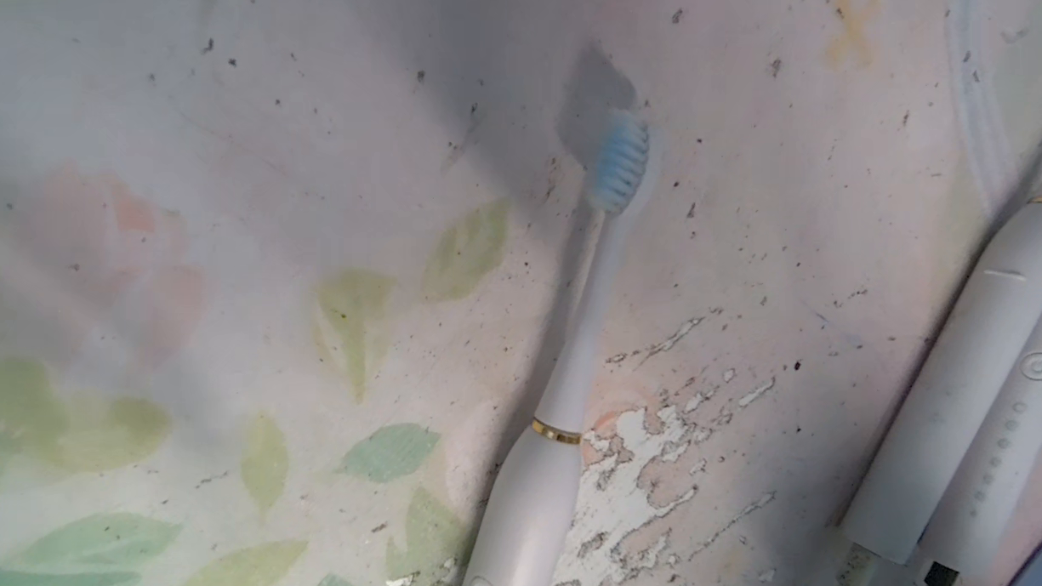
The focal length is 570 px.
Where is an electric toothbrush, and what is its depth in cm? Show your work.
Position in the image: (510, 561)
Endpoints: (497, 476), (575, 501)
Size in pixels = sqrt((575 - 497)^2 + (501 - 476)^2) = 82 px
True size ≈ 2.2 cm
Depth = focal length * true size / size in pixels = 570 * 2.2 / 82 = 15.3 cm
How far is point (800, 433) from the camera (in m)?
0.214
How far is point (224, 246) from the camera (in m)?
0.125
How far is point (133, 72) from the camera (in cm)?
11.0
